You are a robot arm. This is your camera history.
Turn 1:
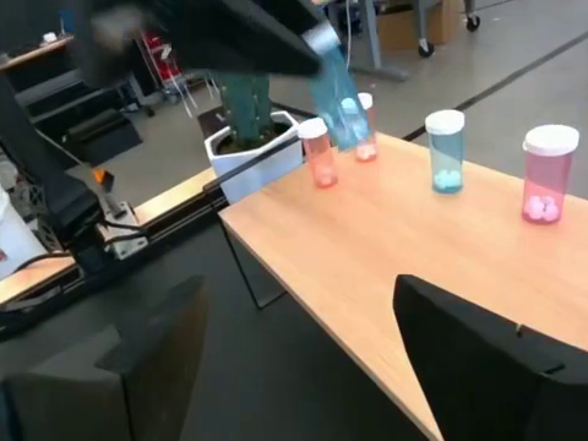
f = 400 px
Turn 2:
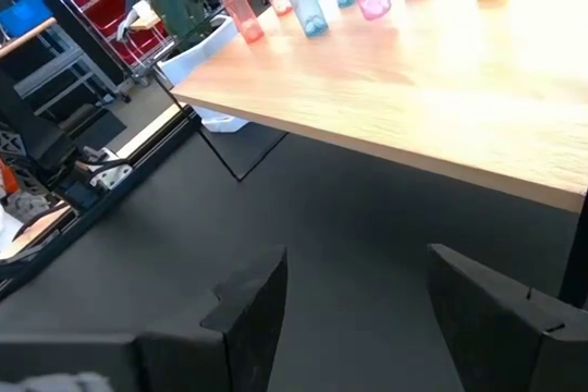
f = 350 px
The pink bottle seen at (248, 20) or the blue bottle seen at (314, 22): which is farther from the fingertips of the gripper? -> the pink bottle
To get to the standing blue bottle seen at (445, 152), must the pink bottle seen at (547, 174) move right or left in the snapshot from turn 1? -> left
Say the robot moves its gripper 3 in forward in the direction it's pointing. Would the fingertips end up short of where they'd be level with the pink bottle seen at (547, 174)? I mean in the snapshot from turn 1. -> yes
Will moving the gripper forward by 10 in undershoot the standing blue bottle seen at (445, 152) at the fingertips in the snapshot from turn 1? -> no
